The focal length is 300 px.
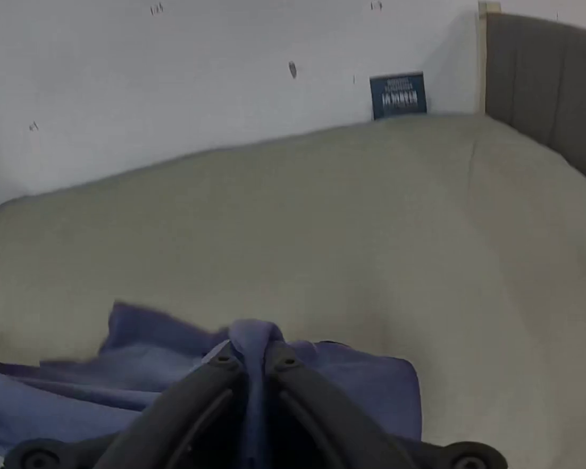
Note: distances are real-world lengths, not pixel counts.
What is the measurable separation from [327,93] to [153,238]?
0.63 meters

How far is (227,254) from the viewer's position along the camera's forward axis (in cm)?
48.4

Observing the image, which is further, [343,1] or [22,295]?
[343,1]

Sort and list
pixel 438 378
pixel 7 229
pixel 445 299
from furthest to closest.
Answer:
pixel 7 229, pixel 445 299, pixel 438 378

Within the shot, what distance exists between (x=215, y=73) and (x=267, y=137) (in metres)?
0.26

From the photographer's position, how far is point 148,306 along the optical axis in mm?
412

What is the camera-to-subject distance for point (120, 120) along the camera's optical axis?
2.711ft

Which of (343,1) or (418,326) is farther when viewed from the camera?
(343,1)

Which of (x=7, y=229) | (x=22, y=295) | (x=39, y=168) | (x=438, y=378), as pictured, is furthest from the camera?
(x=39, y=168)

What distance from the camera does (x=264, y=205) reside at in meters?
0.58

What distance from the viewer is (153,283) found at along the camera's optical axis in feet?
1.50

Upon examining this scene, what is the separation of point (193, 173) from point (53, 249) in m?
0.42

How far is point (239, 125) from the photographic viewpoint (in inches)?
34.32

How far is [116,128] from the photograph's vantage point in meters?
0.84

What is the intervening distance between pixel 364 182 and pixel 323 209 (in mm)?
113

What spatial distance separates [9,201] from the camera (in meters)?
0.99

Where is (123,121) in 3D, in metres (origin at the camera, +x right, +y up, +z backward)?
(-0.550, 0.365, -0.831)

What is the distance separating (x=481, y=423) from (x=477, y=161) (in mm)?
504

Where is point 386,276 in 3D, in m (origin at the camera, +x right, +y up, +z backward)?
(0.125, -0.056, -0.391)

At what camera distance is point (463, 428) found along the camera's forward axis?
0.737 feet

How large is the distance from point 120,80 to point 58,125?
0.33 metres

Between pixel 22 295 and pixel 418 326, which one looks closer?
pixel 418 326

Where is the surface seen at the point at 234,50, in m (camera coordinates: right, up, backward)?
(-0.156, 0.515, -0.732)
